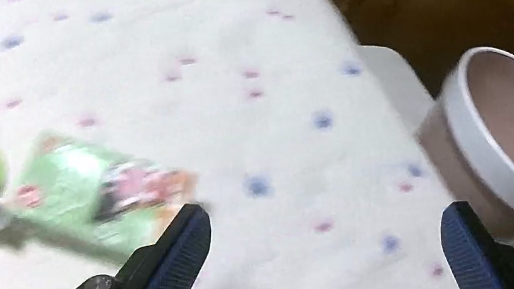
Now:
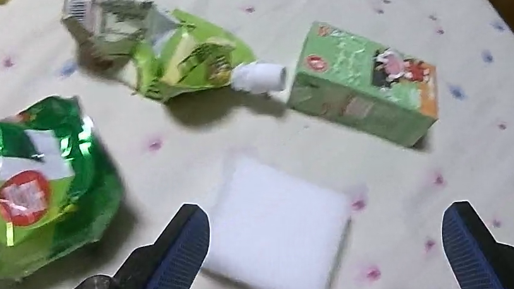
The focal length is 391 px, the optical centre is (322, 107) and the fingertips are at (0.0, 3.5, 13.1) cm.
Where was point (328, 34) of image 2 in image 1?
[52, 150]
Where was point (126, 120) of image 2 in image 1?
out of view
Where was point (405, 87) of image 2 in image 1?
[139, 217]
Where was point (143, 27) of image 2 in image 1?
out of view
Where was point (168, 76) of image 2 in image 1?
out of view
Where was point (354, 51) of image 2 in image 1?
[82, 170]
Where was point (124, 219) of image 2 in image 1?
out of view
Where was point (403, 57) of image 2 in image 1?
[147, 168]
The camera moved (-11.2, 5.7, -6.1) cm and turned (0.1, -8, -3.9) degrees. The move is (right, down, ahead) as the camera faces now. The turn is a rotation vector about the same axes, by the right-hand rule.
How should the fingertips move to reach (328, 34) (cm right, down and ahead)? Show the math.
In image 1: (52, 150)
Lens distortion: too large to triangulate
Estimated depth ≈ 23.5 cm
Right of the camera = (x - centre x) · depth / focal length = (328 - 322) · 23.5 / 391 = 0.4 cm
Down from the camera = (y - centre y) · depth / focal length = (34 - 107) · 23.5 / 391 = -4.4 cm
Offset = (right, down, depth) - fingertips = (0.4, -4.4, 23.5) - (0.0, 3.5, 13.1) = (0.4, -7.9, 10.4) cm
If I closed now, would that point be between the fingertips? no
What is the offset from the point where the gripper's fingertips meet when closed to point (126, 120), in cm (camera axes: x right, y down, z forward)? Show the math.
In image 1: out of view, so can't triangulate
Estimated depth ≈ 19.0 cm
Right of the camera ≈ -10.5 cm
Down from the camera ≈ 0.7 cm
Offset = (right, down, depth) - fingertips = (-10.5, 0.7, 19.0) - (0.0, 3.5, 13.1) = (-10.5, -2.8, 5.9) cm
If I closed now, would that point be between the fingertips? no
